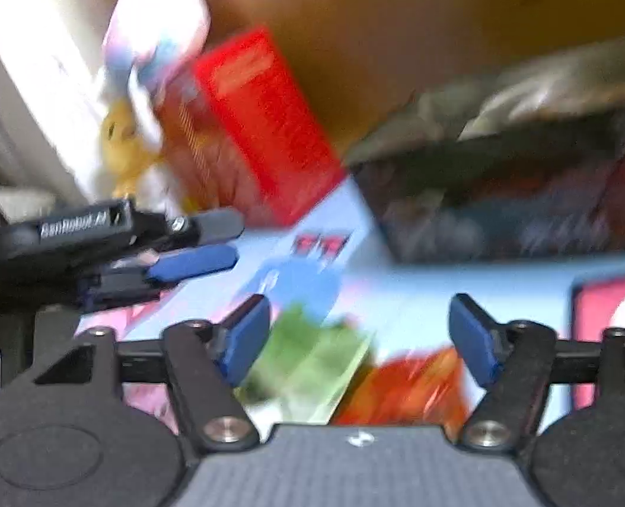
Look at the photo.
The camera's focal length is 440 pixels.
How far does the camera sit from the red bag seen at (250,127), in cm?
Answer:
approx. 40.8 cm
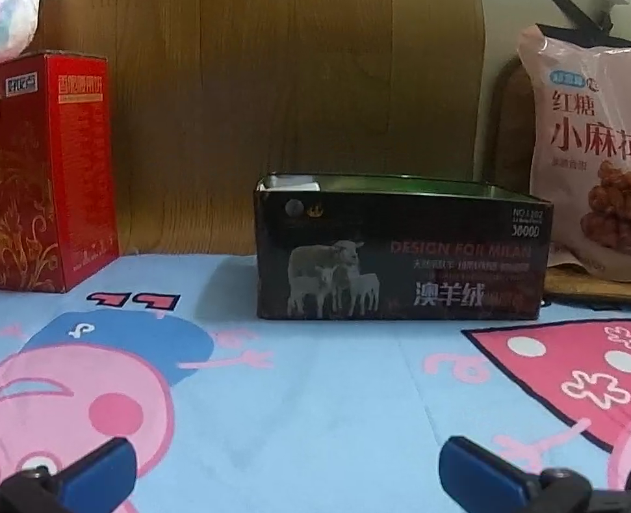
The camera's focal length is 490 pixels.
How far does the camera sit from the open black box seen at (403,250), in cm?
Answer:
approx. 29.9 cm
